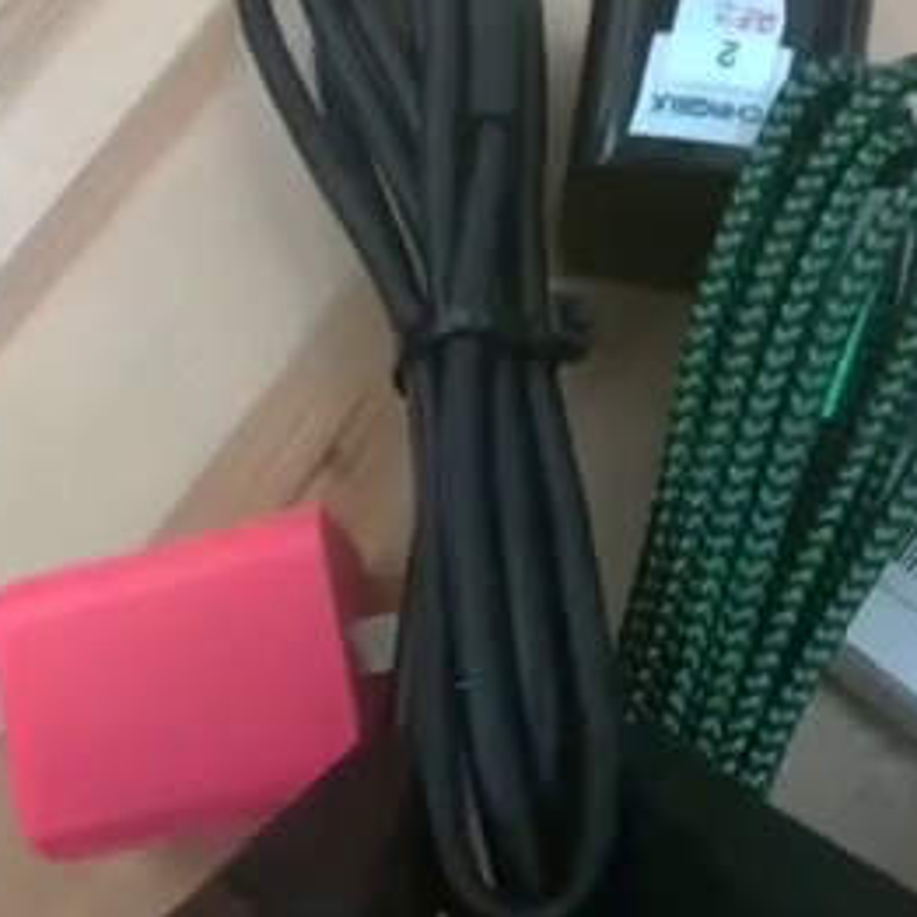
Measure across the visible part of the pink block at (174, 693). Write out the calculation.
Physical size: about 3.8 cm
Edges: (6, 738), (354, 647)
Size in pixels = sqrt((354 - 6)^2 + (738 - 647)^2) = 360 px
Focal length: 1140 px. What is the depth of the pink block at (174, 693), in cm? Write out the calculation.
Distance from the camera = focal length * physical size / size in pixels = 1140 * 3.8 / 360 = 12.0 cm
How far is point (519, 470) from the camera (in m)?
0.113
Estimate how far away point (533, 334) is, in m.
0.119
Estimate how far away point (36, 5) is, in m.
0.173
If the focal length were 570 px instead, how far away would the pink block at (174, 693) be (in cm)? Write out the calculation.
Distance from the camera = focal length * physical size / size in pixels = 570 * 3.8 / 360 = 6.0 cm
